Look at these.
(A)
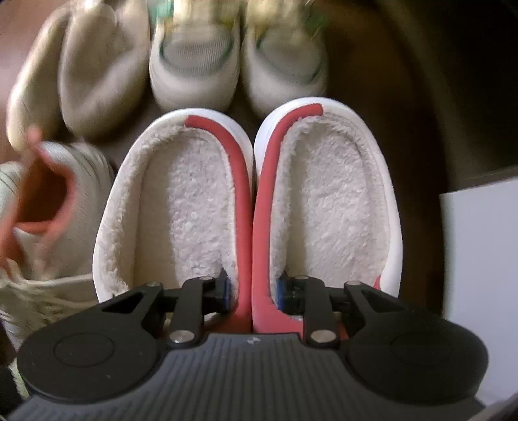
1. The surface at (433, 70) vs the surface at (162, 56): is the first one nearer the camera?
No
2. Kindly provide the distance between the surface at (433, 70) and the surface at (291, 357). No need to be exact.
Approx. 20 in
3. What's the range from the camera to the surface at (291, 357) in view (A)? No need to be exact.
Approx. 2 in
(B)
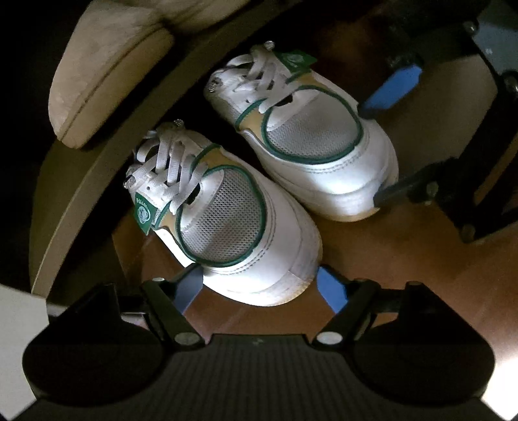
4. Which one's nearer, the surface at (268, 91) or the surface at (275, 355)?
The surface at (275, 355)
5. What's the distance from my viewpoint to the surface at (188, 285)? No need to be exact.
Approx. 5 in
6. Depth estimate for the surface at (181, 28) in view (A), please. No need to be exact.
Approx. 9 in
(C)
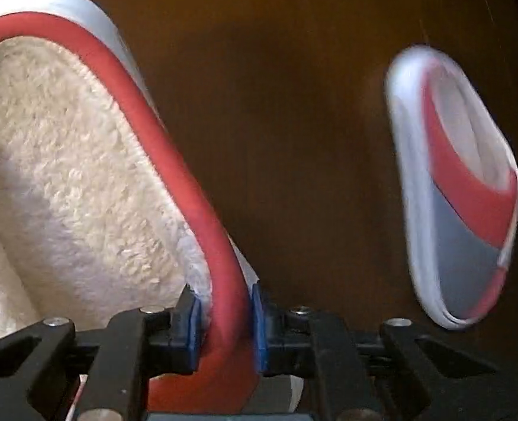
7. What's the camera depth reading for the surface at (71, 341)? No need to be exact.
Approx. 4 in
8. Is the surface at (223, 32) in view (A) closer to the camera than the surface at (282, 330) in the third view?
No
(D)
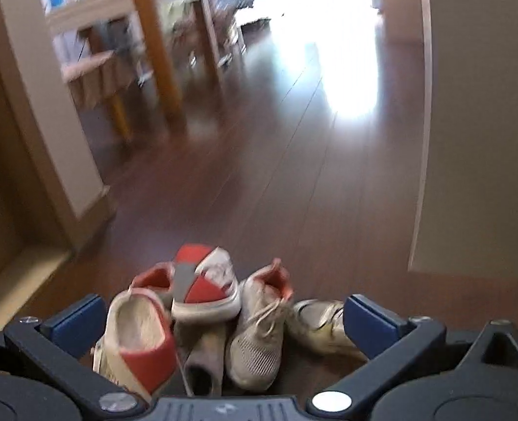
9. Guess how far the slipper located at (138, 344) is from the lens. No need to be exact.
Approx. 21 in
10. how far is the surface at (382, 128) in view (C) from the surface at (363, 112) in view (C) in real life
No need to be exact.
Approx. 1 in
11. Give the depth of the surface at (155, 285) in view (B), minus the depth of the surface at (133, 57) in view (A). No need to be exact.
-5 in
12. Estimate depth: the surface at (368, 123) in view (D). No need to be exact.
Approx. 58 in
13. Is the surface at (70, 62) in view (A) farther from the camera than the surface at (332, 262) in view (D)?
No
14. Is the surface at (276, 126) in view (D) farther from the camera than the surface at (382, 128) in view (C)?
Yes
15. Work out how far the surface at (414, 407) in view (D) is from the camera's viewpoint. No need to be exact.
Approx. 2 in
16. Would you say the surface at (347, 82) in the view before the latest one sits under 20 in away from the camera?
Yes
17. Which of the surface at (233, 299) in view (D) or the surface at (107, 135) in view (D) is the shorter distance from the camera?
The surface at (233, 299) in view (D)
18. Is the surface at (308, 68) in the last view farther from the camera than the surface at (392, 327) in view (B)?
Yes
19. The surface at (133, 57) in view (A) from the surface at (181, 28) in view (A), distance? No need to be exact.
Approx. 3 in
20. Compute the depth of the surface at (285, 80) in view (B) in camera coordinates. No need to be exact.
Approx. 6 in
